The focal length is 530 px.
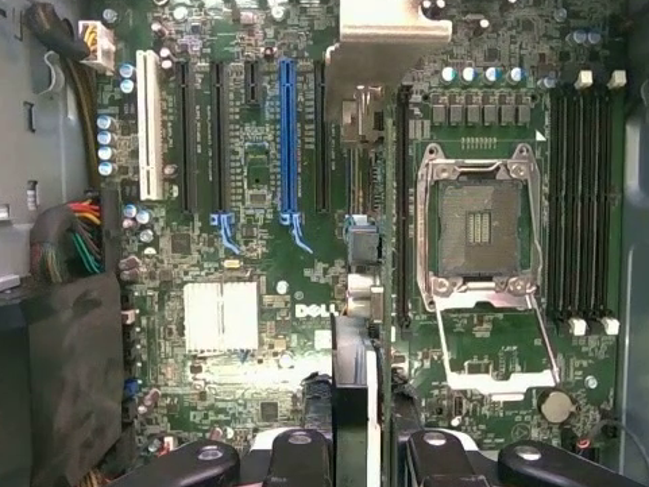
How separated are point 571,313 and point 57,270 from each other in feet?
0.949

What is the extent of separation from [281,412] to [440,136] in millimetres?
197

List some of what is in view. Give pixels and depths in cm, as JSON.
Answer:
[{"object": "gpu", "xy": [351, 398], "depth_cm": 13.4}, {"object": "motherboard", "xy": [251, 309], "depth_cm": 32.4}]

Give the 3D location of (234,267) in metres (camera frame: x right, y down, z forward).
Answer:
(-0.055, 0.015, 0.326)

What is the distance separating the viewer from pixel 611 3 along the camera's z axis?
31.5 cm

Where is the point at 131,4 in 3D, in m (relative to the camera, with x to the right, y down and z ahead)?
(-0.115, -0.142, 0.312)

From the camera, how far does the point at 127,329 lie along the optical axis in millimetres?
329

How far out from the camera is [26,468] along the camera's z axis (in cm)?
21.5

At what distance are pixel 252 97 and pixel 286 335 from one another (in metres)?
0.145

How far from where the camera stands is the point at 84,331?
0.260 m

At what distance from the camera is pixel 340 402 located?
0.133 metres

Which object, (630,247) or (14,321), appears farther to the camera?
(630,247)

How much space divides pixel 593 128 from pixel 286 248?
20.0 cm

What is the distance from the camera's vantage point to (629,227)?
321 millimetres

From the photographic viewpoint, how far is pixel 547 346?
11.58 inches

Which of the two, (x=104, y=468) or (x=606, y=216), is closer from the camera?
(x=104, y=468)

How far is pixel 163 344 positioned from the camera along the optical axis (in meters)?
0.330

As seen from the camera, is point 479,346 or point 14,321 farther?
point 479,346
